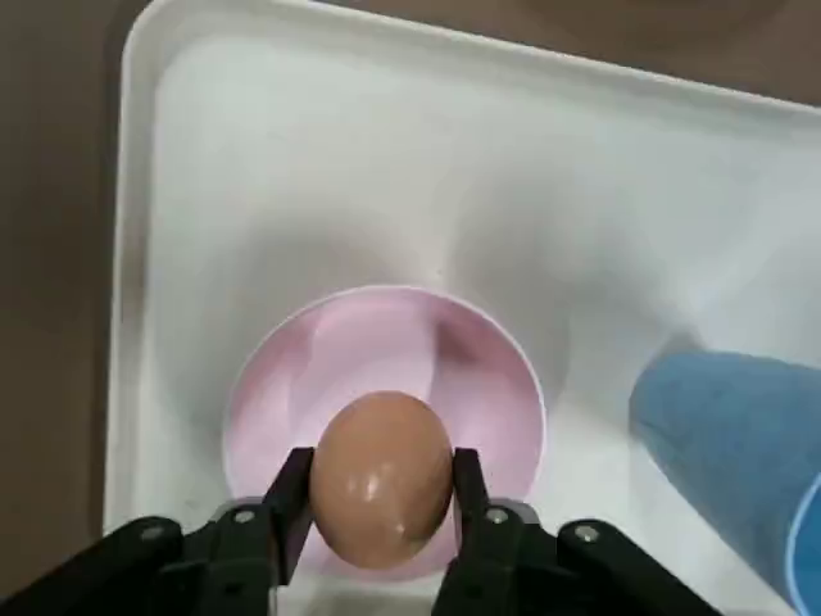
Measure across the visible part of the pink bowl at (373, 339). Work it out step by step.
Real size ≈ 12.4 cm
Opposite edges: (233, 391), (540, 393)
Apparent size = sqrt((540 - 233)^2 + (393 - 391)^2) = 307 px
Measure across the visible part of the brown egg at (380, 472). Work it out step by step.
Real size ≈ 4.8 cm
Opposite edges: (380, 392), (380, 570)
Apparent size = 570 - 392 = 178 px
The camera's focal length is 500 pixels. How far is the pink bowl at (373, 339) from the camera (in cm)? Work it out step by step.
Depth = focal length * real size / apparent size = 500 * 12.4 / 307 = 20.2 cm
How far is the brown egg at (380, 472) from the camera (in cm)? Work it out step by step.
Depth = focal length * real size / apparent size = 500 * 4.8 / 178 = 13.5 cm
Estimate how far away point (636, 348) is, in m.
0.239
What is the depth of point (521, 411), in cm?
21.1
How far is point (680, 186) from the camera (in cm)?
22.6
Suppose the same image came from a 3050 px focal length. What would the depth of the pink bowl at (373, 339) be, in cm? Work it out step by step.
Depth = focal length * real size / apparent size = 3050 * 12.4 / 307 = 123.2 cm
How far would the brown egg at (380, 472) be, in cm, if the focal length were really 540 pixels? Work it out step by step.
Depth = focal length * real size / apparent size = 540 * 4.8 / 178 = 14.6 cm
